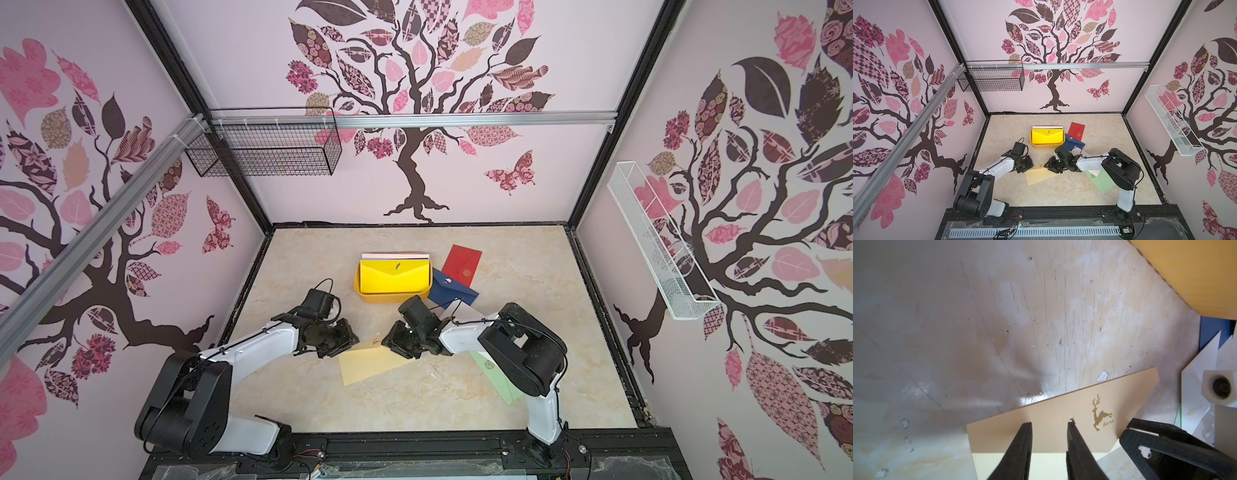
Is the separation between the white envelope located at (1195, 373) and the tool tip below 16 cm? (yes/no) No
